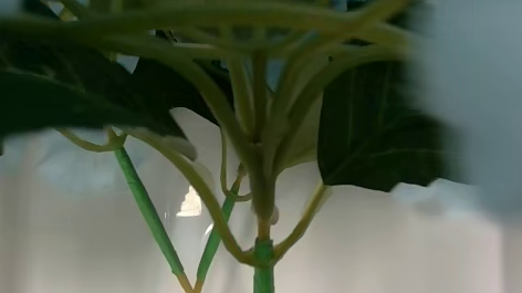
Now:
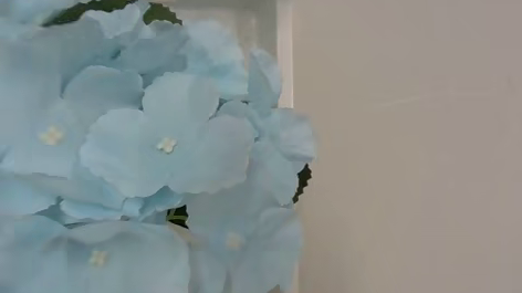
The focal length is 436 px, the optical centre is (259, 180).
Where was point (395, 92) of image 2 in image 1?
out of view
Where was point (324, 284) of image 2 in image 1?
out of view
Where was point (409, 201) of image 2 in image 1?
out of view
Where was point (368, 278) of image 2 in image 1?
out of view
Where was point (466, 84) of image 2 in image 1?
out of view
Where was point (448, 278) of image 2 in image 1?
out of view
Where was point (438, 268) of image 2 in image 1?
out of view
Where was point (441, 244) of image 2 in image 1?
out of view
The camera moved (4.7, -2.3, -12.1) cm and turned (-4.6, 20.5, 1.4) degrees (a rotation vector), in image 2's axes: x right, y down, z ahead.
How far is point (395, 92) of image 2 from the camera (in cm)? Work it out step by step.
Same point in image 1: out of view, so can't triangulate
Depth ≈ 37.1 cm
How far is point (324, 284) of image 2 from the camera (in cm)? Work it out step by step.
Same point in image 1: out of view, so can't triangulate
Depth ≈ 35.7 cm
